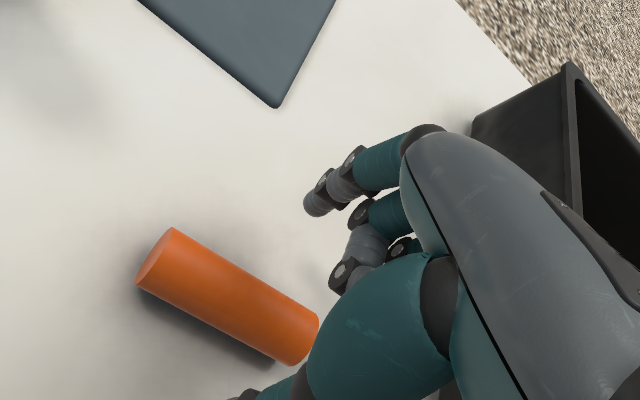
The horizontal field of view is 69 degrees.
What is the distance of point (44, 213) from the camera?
18.8 cm

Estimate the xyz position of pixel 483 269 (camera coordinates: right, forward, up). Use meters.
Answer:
(0.031, 0.088, -0.013)

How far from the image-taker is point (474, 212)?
100 mm

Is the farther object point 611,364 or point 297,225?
point 297,225

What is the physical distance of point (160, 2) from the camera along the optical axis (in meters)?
0.252

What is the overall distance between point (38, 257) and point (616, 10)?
1.166m

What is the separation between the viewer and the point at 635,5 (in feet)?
3.695

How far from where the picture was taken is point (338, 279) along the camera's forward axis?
16.9 centimetres

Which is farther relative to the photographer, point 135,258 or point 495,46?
point 495,46

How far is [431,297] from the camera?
9.5 centimetres

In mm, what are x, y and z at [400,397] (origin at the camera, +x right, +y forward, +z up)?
(18, 102, -44)

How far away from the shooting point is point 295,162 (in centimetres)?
28.0

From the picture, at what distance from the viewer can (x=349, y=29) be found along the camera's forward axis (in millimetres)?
360

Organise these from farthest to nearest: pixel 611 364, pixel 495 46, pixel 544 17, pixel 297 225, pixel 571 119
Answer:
pixel 544 17 → pixel 495 46 → pixel 571 119 → pixel 297 225 → pixel 611 364

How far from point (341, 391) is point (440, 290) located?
3.5 centimetres

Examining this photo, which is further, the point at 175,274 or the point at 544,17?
the point at 544,17

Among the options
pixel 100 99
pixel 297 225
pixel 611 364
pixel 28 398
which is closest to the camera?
pixel 611 364

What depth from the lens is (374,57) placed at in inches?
14.46

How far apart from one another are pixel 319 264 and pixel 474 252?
0.579 ft

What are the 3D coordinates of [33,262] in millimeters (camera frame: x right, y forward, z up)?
(-111, 180, -24)

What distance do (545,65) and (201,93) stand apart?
0.522 m

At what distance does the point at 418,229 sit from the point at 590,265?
0.040m

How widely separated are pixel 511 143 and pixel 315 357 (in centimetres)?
29.3
